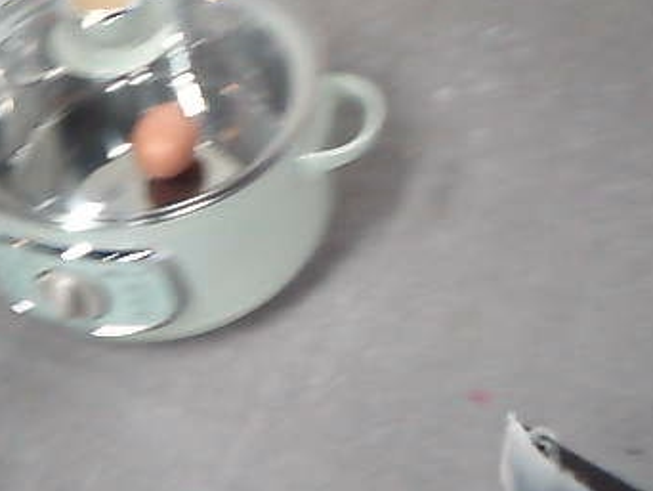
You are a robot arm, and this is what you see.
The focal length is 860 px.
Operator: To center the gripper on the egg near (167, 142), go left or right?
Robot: In the photo, the egg near (167, 142) is found to the left of the gripper.
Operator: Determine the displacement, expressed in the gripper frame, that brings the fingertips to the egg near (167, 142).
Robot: The fingertips will meet the egg near (167, 142) after a gripper-frame move of 5.5 cm to the left, 4.6 cm down and 43.3 cm forward.
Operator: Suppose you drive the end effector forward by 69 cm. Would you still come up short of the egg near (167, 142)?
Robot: No.
